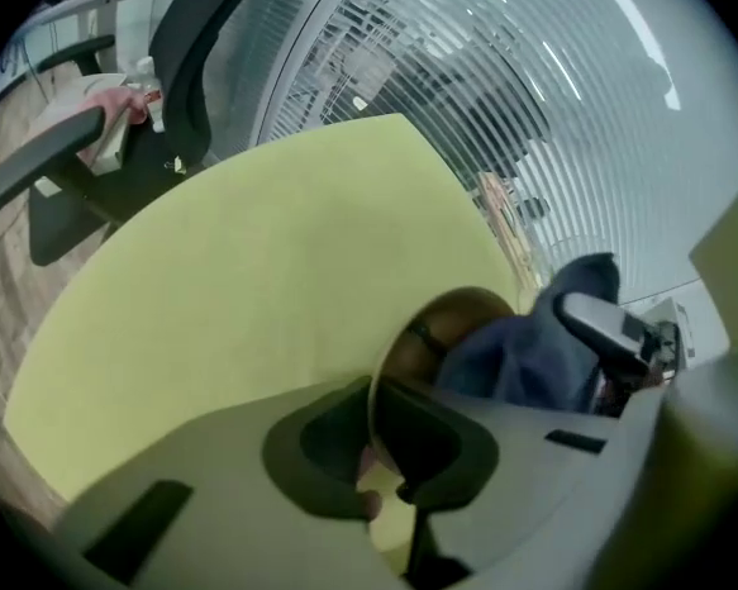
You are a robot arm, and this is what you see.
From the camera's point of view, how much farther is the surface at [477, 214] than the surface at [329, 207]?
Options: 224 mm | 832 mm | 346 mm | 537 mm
224 mm
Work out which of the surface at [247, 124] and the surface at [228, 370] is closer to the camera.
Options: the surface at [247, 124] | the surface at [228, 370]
the surface at [228, 370]
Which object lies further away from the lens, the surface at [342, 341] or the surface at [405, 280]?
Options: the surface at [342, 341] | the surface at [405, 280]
the surface at [405, 280]
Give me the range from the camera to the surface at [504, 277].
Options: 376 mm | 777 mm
376 mm
